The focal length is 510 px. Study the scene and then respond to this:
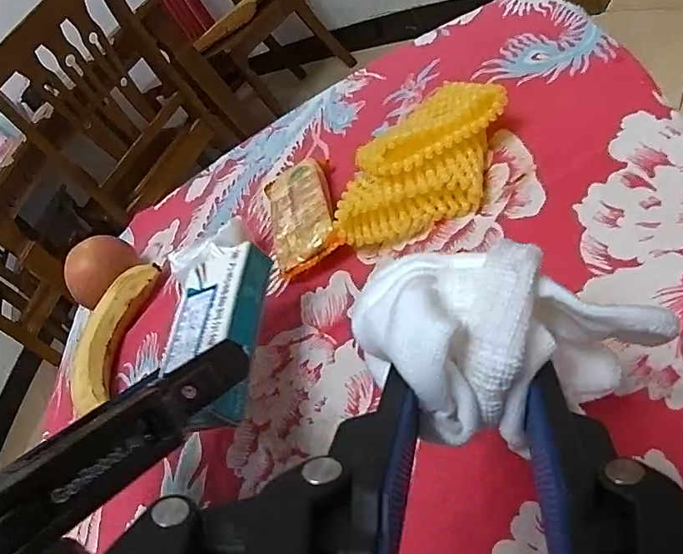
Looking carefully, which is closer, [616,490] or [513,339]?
[616,490]

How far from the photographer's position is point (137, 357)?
1.249ft

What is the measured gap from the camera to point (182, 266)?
347 millimetres

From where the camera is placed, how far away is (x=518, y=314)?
10.2 cm

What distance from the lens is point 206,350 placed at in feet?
0.65

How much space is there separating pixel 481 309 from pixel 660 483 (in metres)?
0.05

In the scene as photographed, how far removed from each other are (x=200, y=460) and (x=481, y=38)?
13.74 inches

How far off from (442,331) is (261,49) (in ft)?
7.62

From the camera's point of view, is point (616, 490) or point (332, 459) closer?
point (616, 490)

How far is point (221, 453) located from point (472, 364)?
0.20m

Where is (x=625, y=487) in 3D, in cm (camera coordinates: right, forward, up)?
(4.2, 6.7, -3.4)

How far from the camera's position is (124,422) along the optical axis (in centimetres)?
13.8

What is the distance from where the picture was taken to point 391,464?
3.40 inches

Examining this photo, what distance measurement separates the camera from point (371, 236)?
0.27 m

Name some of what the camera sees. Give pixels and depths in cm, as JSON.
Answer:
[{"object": "crumpled white tissue", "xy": [476, 327], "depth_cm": 10.3}]

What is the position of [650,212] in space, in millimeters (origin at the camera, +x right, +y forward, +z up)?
(126, 182, 26)

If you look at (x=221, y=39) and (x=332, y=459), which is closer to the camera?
(x=332, y=459)

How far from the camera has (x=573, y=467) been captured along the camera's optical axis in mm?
77
